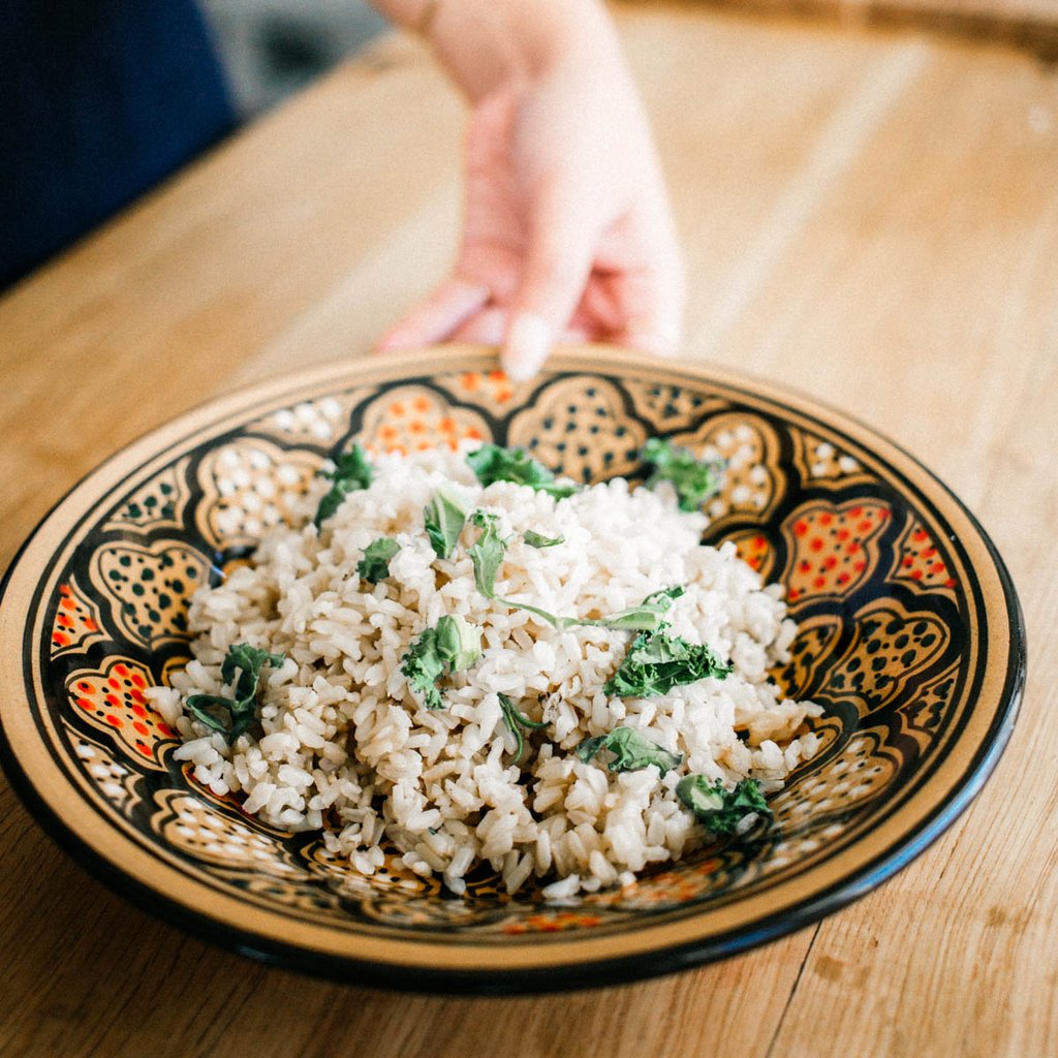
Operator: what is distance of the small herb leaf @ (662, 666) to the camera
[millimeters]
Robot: 416 mm, roughly.
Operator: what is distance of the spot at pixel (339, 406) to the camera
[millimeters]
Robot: 496 mm, roughly.
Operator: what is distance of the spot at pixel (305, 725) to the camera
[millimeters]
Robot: 411 mm, roughly.
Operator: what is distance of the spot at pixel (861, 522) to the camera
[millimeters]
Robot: 455 mm, roughly.
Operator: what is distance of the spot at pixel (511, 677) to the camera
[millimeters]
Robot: 409 mm, roughly.
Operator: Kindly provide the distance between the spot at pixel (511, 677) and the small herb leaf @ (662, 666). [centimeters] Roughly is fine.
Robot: Estimated: 4 cm.
